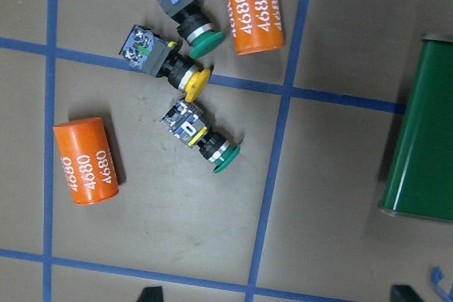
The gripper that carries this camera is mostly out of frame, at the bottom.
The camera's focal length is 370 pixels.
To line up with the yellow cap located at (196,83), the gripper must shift left.
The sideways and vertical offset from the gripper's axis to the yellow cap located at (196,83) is 0.061 metres to the left and 0.106 metres up.
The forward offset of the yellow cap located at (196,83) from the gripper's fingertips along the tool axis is 0.192 metres.
